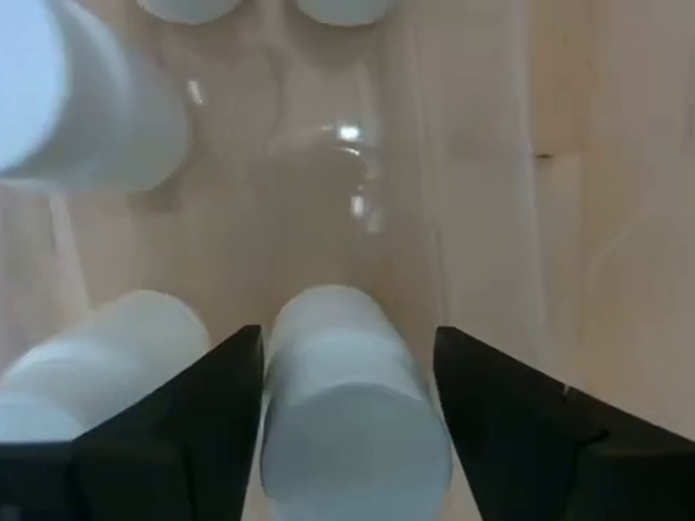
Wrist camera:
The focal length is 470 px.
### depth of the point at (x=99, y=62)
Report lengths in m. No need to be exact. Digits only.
0.08

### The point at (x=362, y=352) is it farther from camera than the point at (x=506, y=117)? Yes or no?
No

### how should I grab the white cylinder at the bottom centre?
Grip gently by its sides, lift straight up.

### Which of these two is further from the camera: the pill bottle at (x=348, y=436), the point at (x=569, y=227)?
point at (x=569, y=227)

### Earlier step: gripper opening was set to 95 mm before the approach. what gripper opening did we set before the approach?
The gripper opening was set to 95 mm.

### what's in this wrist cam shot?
A black two-finger gripper is around one white cylindrical object, with more white ones nearby in what looks like a clear container on a pale wood surface.

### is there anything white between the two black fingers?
Yes, a white cylindrical object sits between them.

